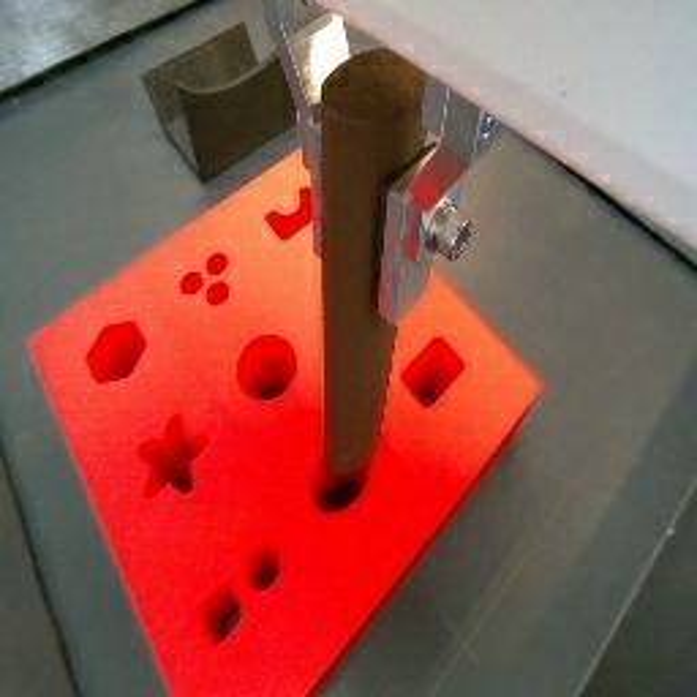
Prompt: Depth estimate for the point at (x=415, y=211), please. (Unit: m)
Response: around 0.116 m

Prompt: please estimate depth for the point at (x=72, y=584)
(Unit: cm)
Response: around 25.3 cm

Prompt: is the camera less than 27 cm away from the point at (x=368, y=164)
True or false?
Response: true

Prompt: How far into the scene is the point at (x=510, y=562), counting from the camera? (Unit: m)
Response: around 0.260 m

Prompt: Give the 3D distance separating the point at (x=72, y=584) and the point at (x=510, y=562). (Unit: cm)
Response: around 26.6 cm

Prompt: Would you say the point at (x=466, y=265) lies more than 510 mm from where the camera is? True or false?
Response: false

